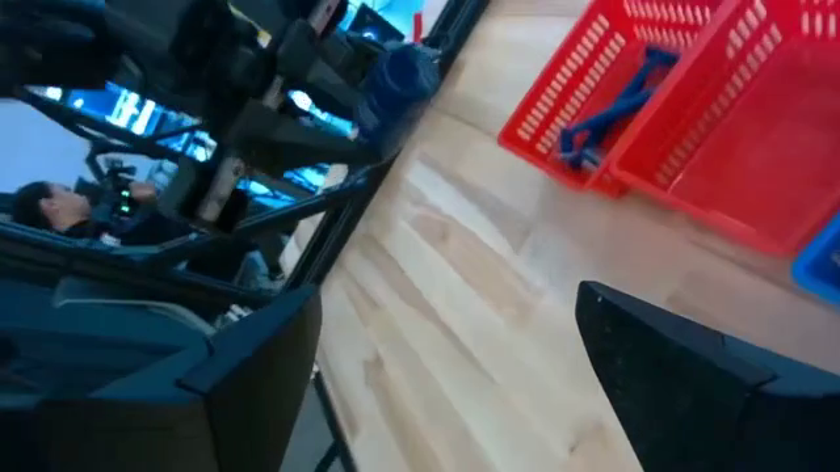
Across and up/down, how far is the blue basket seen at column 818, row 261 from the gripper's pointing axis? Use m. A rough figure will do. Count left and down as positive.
-0.17, 0.02
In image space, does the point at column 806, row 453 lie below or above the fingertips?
below
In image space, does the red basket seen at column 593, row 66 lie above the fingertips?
yes
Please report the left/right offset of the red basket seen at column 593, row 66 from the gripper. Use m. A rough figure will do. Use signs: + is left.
-0.14
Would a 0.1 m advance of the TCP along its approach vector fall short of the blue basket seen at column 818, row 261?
no
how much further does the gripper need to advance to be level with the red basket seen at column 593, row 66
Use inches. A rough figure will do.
12
